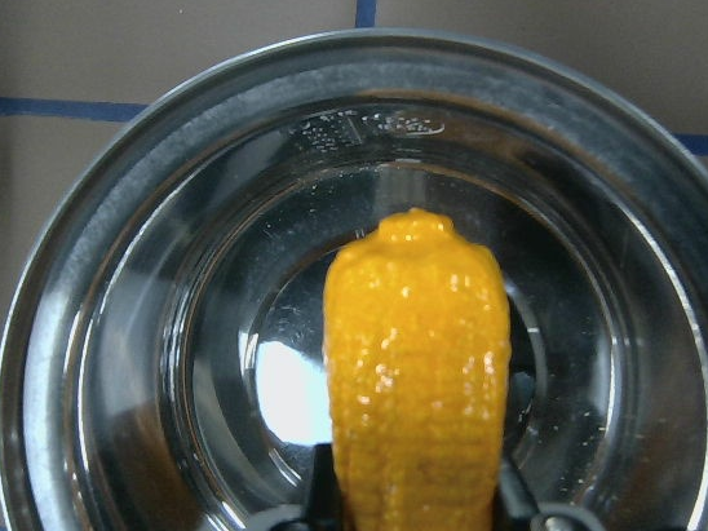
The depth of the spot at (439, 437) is 13.0 cm.
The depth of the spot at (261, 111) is 18.8 cm.
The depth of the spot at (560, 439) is 25.2 cm.
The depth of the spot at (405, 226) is 14.3 cm.
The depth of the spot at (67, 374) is 20.1 cm.
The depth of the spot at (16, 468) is 19.1 cm.
